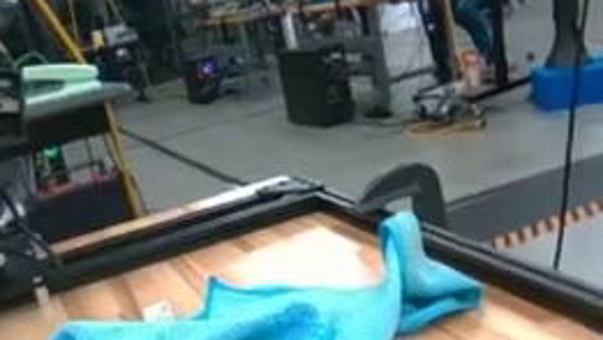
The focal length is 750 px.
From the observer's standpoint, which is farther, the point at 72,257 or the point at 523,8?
the point at 523,8

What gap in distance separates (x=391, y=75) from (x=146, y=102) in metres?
1.666

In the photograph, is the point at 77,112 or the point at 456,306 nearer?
the point at 456,306

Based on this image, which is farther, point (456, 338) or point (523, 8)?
point (523, 8)

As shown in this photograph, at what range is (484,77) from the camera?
15.411ft

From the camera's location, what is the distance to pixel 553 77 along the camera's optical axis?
428.9 centimetres

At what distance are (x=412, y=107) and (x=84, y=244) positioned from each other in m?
4.125

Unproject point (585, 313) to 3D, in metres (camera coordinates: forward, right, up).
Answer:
(0.493, 0.174, -0.090)

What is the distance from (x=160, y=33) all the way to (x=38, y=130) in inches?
164.12

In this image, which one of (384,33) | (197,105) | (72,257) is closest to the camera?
(72,257)

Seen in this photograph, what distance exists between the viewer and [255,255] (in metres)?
0.725

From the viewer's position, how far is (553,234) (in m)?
2.732

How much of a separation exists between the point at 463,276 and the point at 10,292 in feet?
1.399

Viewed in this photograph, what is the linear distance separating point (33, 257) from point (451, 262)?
1.353 feet

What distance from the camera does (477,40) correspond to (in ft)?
15.322

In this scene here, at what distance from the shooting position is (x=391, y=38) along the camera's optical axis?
196.07 inches

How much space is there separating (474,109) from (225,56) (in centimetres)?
184.4

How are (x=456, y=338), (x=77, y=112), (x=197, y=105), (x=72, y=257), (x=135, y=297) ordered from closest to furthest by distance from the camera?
(x=456, y=338) → (x=135, y=297) → (x=72, y=257) → (x=77, y=112) → (x=197, y=105)

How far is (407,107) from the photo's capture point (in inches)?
191.45

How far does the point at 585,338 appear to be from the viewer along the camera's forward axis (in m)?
0.477

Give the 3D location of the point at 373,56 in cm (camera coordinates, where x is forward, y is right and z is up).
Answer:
(476.4, 40.3, 66.3)

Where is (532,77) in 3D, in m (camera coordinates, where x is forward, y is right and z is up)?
(4.468, 1.233, 0.485)

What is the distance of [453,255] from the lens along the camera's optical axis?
23.93 inches
